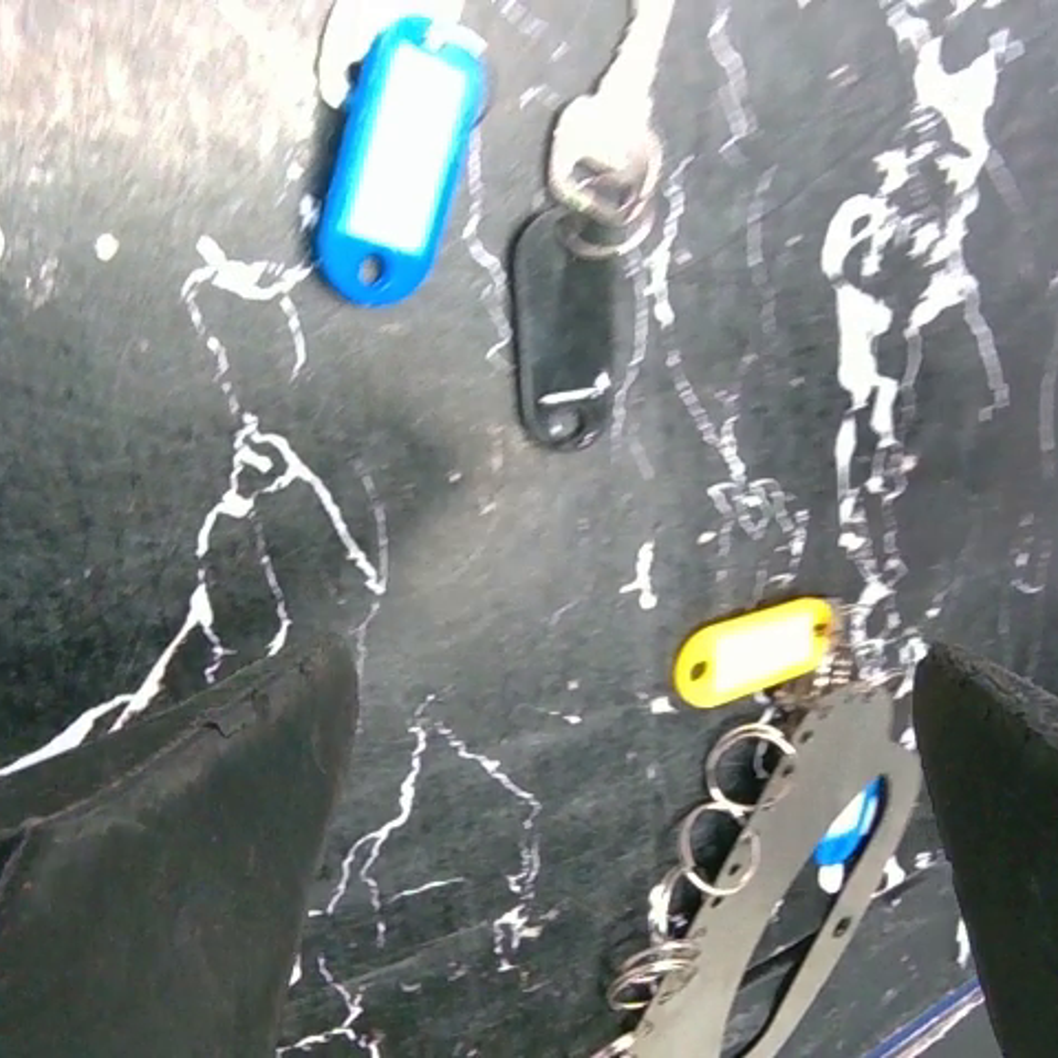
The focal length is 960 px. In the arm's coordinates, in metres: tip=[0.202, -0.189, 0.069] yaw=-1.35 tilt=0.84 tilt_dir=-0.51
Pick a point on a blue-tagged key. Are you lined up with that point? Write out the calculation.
Blue-tagged key: pixel (413, 104)
Where the gripper would land if lowered vertically: (466, 559)
Error right in the picture ≈ -0.010 m
Error up in the picture ≈ 0.083 m
Picture right, in the arm's axes = (cos(yaw), sin(yaw)) = (cos(-1.35), sin(-1.35)) = (0.219, -0.976)
Picture up, in the arm's axes = (-sin(yaw), cos(yaw)) = (0.976, 0.219)
Move = error right × picture right + error up × picture up = -0.010 × (0.219, -0.976) + 0.083 × (0.976, 0.219) = (0.079, 0.028) m
Goal = tip + move = (0.202, -0.189) + (0.079, 0.028) = (0.281, -0.161) m
Length of the move = √(0.079² + 0.028²) = 0.084 m
Lined up (within 0.02 m)? 0.084 ≥ 0.02, so no
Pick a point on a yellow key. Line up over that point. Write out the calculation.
Yellow key: pixel (750, 651)
Where the gripper would land if lowered vertically: (466, 559)
Error right in the picture ≈ 0.073 m
Error up in the picture ≈ -0.038 m
Picture right, in the arm's axes = (cos(yaw), sin(yaw)) = (cos(-1.35), sin(-1.35)) = (0.219, -0.976)
Picture up, in the arm's axes = (-sin(yaw), cos(yaw)) = (0.976, 0.219)
Move = error right × picture right + error up × picture up = 0.073 × (0.219, -0.976) + (-0.038) × (0.976, 0.219) = (-0.021, -0.080) m
Goal = tip + move = (0.202, -0.189) + (-0.021, -0.080) = (0.181, -0.269) m
Length of the move = √((-0.021)² + (-0.080)²) = 0.083 m
Lined up already (within 0.02 m)? 0.083 ≥ 0.02, so no
